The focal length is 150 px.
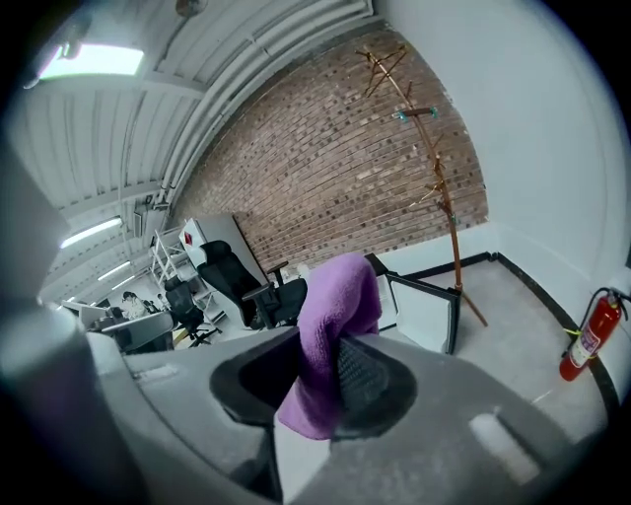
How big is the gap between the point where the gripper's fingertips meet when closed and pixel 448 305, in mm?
646

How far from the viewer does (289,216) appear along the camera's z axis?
5.020 feet

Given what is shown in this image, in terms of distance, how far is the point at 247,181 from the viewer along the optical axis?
1527 mm

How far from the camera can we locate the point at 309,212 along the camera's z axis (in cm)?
144.0

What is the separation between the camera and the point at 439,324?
1.737 feet

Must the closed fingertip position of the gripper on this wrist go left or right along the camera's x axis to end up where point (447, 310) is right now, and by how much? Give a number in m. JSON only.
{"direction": "right", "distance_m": 0.528}

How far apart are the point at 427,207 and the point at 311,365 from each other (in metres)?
1.413

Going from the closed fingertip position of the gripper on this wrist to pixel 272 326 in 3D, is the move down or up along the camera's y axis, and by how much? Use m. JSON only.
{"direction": "down", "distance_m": 0.459}

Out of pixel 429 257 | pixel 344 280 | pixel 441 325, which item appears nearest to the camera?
pixel 344 280

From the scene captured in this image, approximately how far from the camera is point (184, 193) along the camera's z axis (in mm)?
2021

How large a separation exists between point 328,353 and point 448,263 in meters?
1.573

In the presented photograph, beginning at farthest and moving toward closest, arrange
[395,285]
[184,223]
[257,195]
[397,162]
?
[184,223]
[257,195]
[397,162]
[395,285]

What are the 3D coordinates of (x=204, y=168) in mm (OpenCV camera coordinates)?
(-1609, -1231, 1665)

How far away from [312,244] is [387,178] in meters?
0.952

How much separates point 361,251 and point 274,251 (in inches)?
39.98

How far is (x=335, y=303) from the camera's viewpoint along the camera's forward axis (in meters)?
0.094

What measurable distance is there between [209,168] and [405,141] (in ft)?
7.589

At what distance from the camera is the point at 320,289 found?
0.341 ft

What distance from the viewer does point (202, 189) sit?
1825mm

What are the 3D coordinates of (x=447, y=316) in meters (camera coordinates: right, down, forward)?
(0.532, 0.254, 0.475)

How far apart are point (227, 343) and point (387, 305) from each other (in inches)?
41.50

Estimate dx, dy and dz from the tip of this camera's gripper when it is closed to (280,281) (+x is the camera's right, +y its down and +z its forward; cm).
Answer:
(-35.6, 21.6, 133.2)

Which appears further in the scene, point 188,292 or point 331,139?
point 188,292

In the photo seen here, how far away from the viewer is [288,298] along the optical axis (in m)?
1.151

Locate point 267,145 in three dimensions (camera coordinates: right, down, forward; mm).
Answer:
(-504, -1107, 1284)

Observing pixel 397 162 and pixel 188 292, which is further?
pixel 188 292

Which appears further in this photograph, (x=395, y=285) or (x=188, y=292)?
(x=188, y=292)
